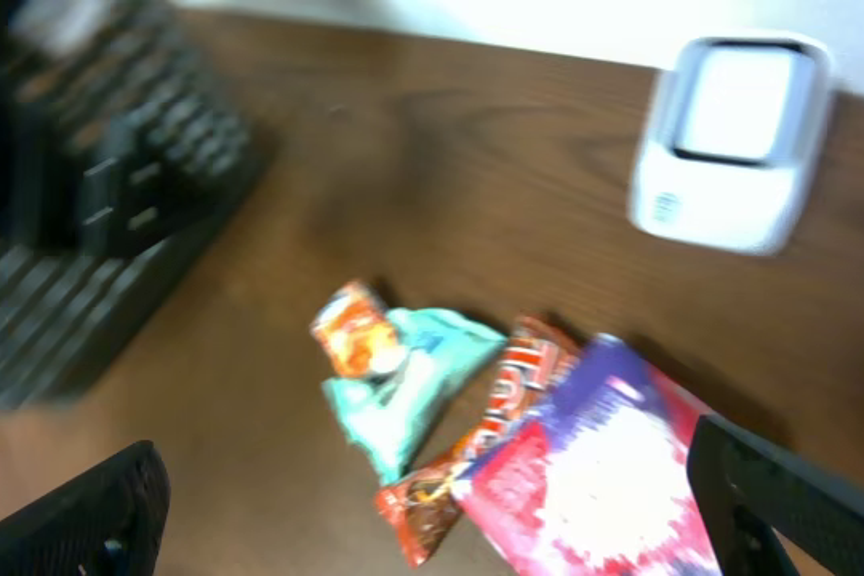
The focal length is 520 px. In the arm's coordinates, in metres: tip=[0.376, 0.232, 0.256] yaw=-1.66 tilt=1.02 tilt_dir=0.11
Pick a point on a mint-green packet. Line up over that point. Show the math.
Mint-green packet: pixel (388, 410)
Spot straight below the gripper: (547, 571)
Offset right in the image: about -0.089 m
Offset up in the image: about 0.093 m
Image right, in the arm's axes = (cos(yaw), sin(yaw)) = (cos(-1.66), sin(-1.66)) = (-0.089, -0.996)
Image up, in the arm's axes = (-sin(yaw), cos(yaw)) = (0.996, -0.089)
Move = offset right * image right + offset up * image up = -0.089 * (-0.089, -0.996) + 0.093 * (0.996, -0.089) = (0.101, 0.080) m
Goal = tip + move = (0.376, 0.232) + (0.101, 0.080) = (0.477, 0.312) m
Distance to move = sqrt(0.101^2 + 0.080^2) = 0.129 m
Lined up before the move (within 0.02 m)? 0.129 >= 0.02, so no
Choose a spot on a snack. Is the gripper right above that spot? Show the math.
Snack: pixel (415, 504)
Spot straight below the gripper: (547, 571)
Offset right in the image: about -0.074 m
Offset up in the image: about 0.037 m
Image right, in the arm's axes = (cos(yaw), sin(yaw)) = (cos(-1.66), sin(-1.66)) = (-0.089, -0.996)
Image up, in the arm's axes = (-sin(yaw), cos(yaw)) = (0.996, -0.089)
Move = offset right * image right + offset up * image up = -0.074 * (-0.089, -0.996) + 0.037 * (0.996, -0.089) = (0.043, 0.070) m
Goal = tip + move = (0.376, 0.232) + (0.043, 0.070) = (0.419, 0.302) m
Distance to move = sqrt(0.043^2 + 0.070^2) = 0.082 m
Lined up (within 0.02 m)? 0.082 >= 0.02, so no
